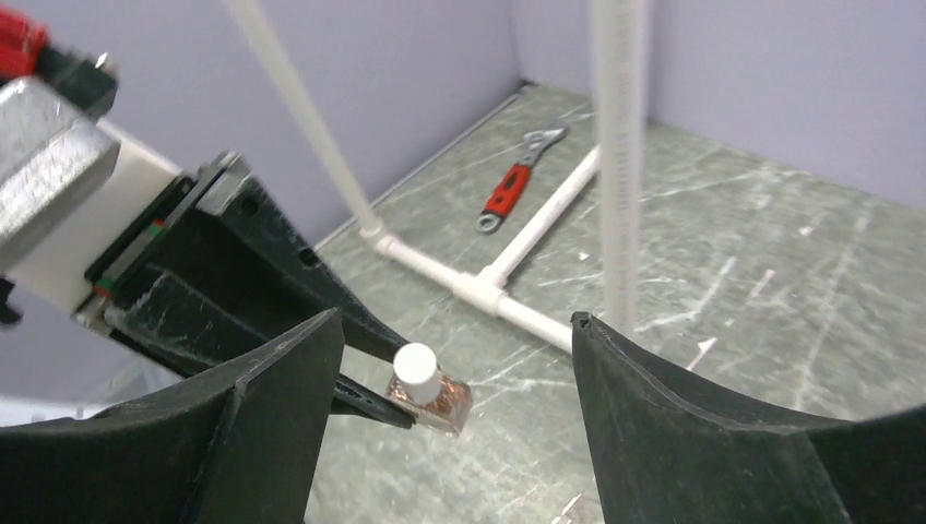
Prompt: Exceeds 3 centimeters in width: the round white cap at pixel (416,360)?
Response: nope

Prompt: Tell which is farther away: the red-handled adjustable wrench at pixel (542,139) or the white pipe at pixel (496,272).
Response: The more distant is the red-handled adjustable wrench.

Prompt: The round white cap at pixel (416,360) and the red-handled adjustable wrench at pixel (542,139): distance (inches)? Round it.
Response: Around 25 inches, point to point.

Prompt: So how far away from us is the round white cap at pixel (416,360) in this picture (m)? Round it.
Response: It's 0.18 meters away.

